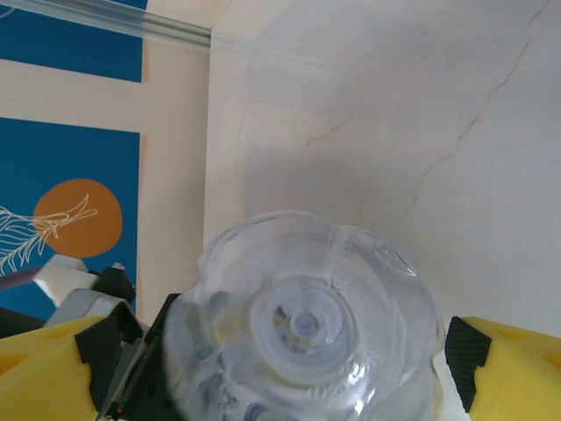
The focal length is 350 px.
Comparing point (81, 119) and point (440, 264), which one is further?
point (81, 119)

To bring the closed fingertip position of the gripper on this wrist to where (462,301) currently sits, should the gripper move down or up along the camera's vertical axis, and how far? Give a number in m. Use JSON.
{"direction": "down", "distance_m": 0.022}

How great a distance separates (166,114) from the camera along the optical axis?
30.20 inches

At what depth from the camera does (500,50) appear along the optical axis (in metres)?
0.192

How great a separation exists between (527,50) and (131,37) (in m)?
0.765

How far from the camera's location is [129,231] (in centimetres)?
73.4

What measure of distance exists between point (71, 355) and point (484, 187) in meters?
0.211

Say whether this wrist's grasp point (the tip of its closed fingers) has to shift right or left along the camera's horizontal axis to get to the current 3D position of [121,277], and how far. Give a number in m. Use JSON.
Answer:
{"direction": "left", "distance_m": 0.073}

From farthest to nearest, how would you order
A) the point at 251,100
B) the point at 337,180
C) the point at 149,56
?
the point at 149,56, the point at 251,100, the point at 337,180

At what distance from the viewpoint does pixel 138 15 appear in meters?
0.713

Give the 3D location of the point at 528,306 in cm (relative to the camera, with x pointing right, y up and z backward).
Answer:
(12.9, -5.0, -17.7)

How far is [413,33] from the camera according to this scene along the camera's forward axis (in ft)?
0.810

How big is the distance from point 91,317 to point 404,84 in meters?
0.249

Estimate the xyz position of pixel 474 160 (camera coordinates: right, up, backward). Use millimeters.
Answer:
(117, 30, -204)

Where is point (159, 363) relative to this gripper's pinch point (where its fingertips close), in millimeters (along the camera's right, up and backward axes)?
(-64, -47, -87)

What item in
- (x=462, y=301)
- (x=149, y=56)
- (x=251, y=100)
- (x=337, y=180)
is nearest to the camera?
(x=462, y=301)

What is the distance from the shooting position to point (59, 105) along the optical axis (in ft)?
2.206

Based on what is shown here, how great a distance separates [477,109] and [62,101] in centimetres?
73.9

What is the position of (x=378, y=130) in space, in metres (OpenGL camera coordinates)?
(0.080, 0.065, -0.277)

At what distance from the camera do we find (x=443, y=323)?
0.220 m

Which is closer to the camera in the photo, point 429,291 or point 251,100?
point 429,291

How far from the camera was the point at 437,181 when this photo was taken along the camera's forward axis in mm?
226

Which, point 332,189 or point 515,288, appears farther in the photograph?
point 332,189

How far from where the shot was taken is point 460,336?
3.48 inches

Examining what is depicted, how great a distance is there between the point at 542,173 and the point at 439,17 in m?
0.126

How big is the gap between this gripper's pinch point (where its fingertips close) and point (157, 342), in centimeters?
12.4

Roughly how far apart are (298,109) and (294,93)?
0.023 metres
